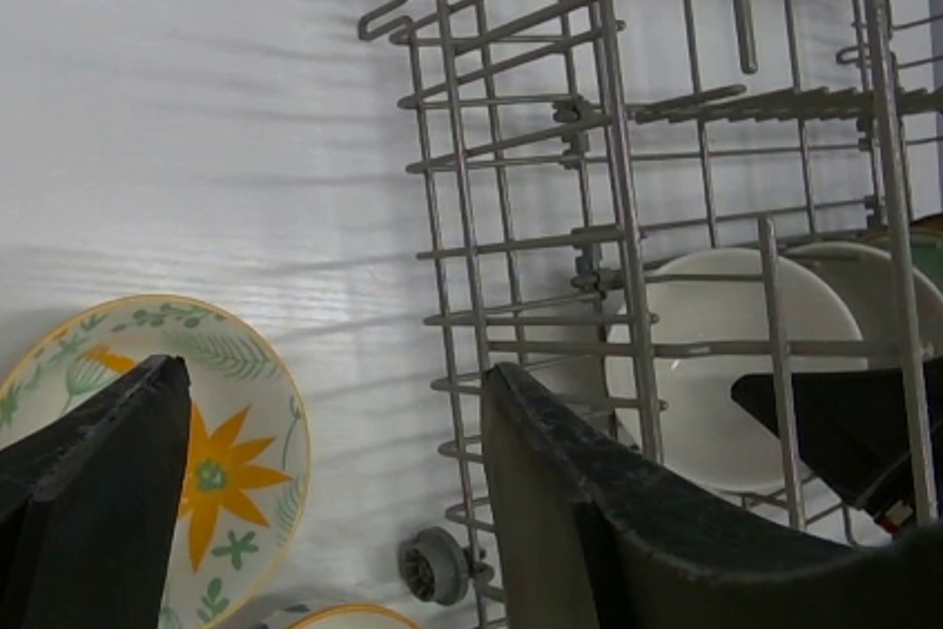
Before I do anything, I need to know how wide the caster wheel at (433,556) is. In millimeters, please. Number only. -> 32
The floral bowl at (248,460) and the caster wheel at (433,556): distance (millimeters)? Number only. -> 114
i need the depth for the floral bowl at (248,460)
In millimeters, please. Number only. -> 340
